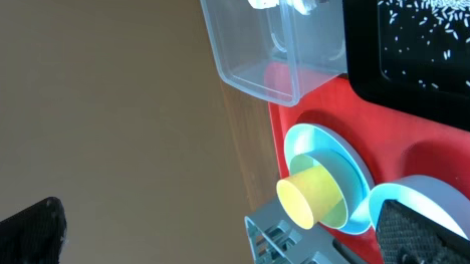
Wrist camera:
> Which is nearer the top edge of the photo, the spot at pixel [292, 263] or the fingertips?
the fingertips
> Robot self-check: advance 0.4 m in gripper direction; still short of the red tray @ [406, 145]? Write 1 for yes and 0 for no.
0
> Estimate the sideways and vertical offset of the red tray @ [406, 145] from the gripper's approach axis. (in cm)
right: 20.9, down: 13.4
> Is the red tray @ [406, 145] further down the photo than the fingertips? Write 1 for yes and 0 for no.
0
